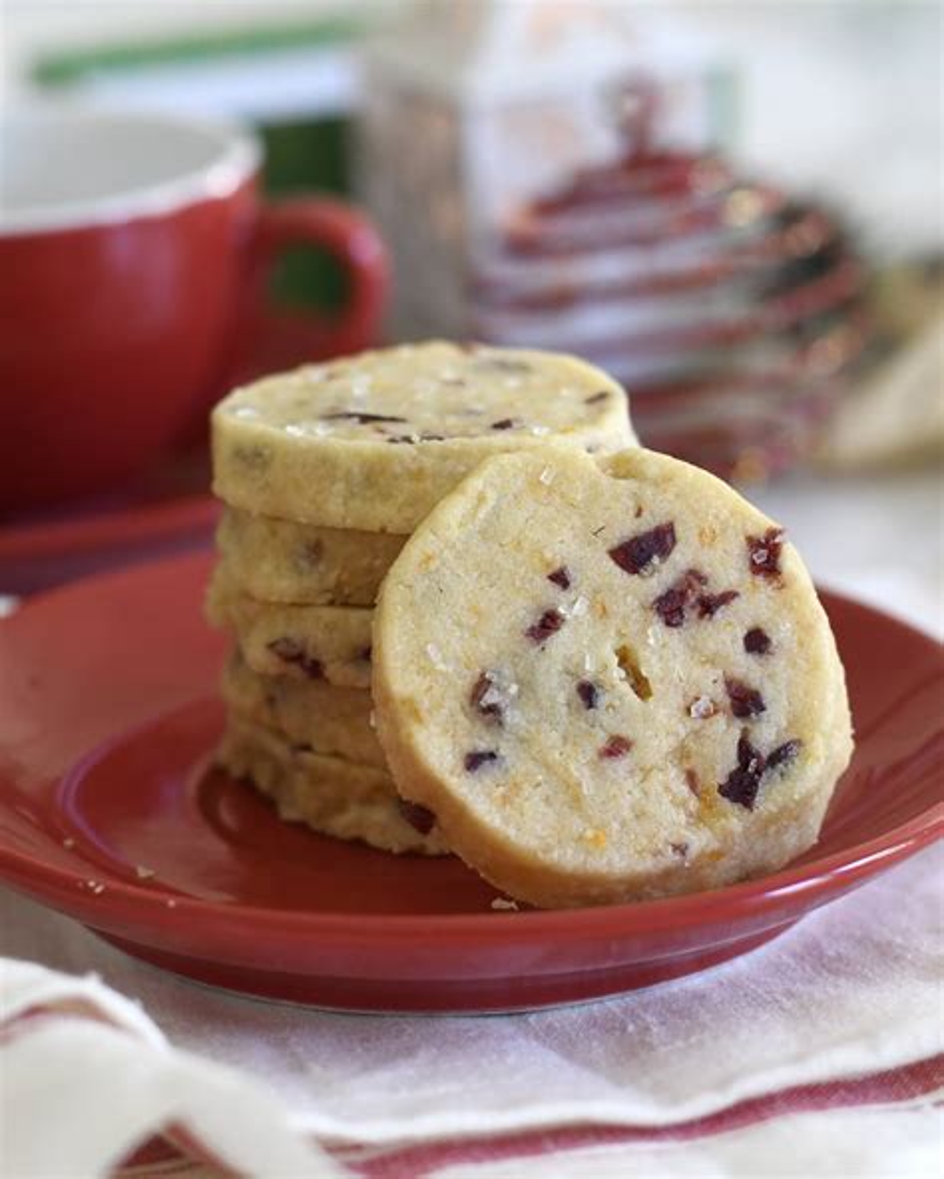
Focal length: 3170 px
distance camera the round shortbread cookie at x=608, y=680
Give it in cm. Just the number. 37.1
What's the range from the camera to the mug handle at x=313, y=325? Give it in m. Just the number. 0.595
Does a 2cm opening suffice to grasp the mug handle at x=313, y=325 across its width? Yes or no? No.
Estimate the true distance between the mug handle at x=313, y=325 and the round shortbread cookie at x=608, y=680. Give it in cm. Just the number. 23.7
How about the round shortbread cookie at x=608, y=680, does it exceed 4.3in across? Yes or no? No.
